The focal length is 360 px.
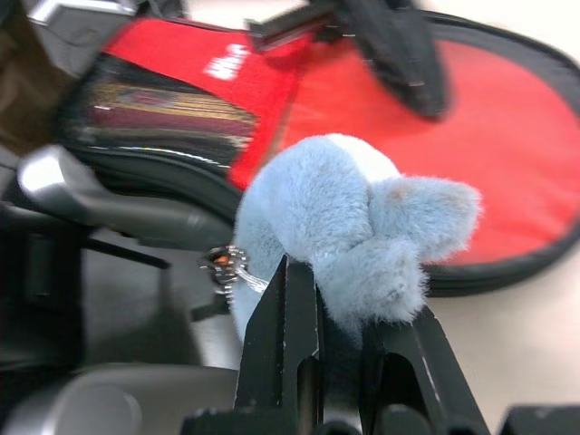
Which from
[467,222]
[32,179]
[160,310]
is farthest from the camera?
[160,310]

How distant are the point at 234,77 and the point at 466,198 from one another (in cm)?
16.9

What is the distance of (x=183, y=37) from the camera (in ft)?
0.72

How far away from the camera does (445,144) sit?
17.3 centimetres

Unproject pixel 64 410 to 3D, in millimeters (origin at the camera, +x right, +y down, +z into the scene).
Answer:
(-147, 130, 237)

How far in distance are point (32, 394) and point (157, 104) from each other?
21.6 centimetres

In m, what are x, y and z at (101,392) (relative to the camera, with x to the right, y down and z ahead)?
(-0.135, 0.129, 0.261)

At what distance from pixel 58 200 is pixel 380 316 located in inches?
13.68

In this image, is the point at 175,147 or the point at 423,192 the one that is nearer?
the point at 423,192

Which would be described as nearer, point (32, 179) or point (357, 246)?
point (357, 246)

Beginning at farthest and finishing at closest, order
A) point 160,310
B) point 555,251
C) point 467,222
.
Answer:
1. point 160,310
2. point 555,251
3. point 467,222

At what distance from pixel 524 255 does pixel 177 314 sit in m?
0.84

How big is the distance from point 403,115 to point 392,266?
0.14 meters

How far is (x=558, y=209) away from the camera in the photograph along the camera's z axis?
0.505 feet

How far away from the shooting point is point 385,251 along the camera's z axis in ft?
0.21

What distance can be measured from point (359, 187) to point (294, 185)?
17 millimetres

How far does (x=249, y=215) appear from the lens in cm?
10.4

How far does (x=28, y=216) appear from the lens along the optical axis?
318mm

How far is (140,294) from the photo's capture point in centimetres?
89.2

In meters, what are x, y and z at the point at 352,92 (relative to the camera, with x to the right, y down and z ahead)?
(0.036, -0.066, 0.191)

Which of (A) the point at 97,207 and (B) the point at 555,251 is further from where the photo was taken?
(A) the point at 97,207

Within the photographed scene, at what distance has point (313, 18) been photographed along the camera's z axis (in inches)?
7.33

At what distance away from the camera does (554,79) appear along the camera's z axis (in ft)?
0.61
